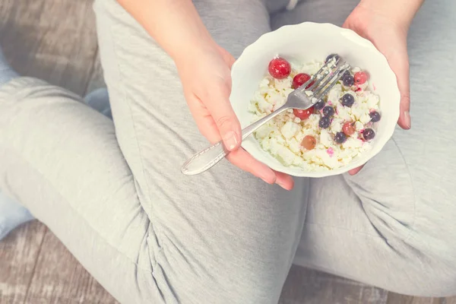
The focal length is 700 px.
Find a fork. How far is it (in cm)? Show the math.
Position in the image: (292, 102)
Edge pixels: (182, 172), (348, 64)
Apparent size = √((348 − 182)² + (172 − 64)²) = 198 px
True size ≈ 19.0 cm
Distance = focal length × true size ÷ apparent size = 700 × 19.0 ÷ 198 = 67.2 cm
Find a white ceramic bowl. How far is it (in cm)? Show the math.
Position in the image: (309, 51)
Edge pixels: (232, 71), (397, 90)
Apparent size = √((397 − 232)² + (90 − 71)²) = 166 px
True size ≈ 16.5 cm
Distance = focal length × true size ÷ apparent size = 700 × 16.5 ÷ 166 = 69.6 cm
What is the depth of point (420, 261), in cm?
78.4
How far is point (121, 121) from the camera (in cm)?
81.6
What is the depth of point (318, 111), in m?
0.688
